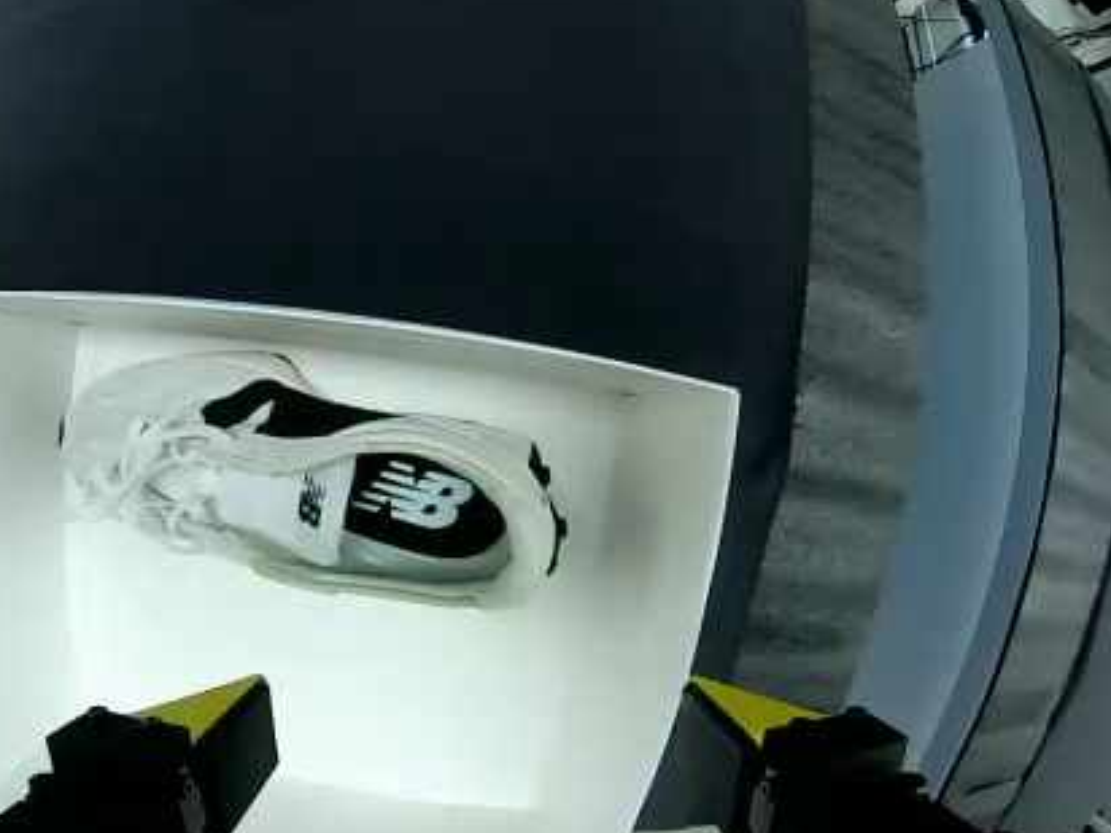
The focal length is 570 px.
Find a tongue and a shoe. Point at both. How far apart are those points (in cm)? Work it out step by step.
Tongue: at (297, 513), depth ≈ 24.6 cm
Shoe: at (225, 456), depth ≈ 24.3 cm
Difference across the image ≈ 4.3 cm
Depth difference = 24.6 − 24.3 = 0.3 cm
Straight-line distance = √(difference across the image² + depth difference²) = √(4.3² + 0.3²) = 4.3 cm
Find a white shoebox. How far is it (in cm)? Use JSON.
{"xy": [470, 753], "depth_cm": 35.1}
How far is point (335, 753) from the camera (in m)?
0.35
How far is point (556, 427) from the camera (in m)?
0.33
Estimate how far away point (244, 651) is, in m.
0.34
